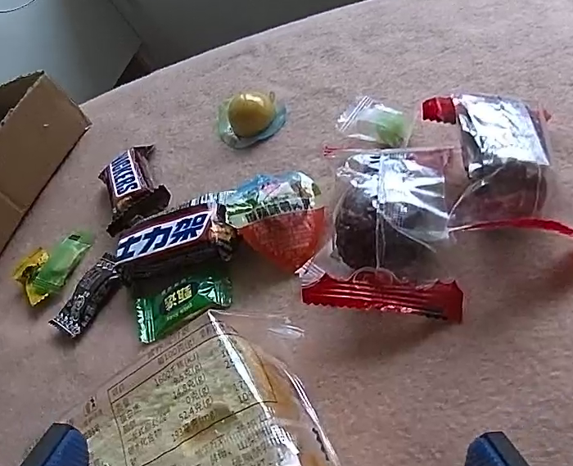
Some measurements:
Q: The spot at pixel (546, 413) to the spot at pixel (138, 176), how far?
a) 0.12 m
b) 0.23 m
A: b
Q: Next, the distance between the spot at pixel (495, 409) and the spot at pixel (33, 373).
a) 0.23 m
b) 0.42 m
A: a
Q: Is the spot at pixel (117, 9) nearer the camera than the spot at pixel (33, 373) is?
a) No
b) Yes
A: a
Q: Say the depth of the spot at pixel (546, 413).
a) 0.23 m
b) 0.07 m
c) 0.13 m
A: c
